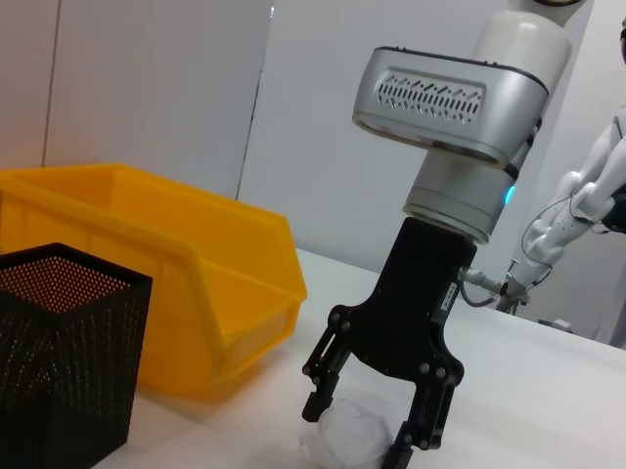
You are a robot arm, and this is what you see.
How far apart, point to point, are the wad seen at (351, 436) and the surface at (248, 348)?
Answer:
~4.3 in
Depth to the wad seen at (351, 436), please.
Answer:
~14.0 in
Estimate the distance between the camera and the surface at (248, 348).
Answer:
~17.0 in
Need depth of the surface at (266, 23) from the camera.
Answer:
~32.0 in
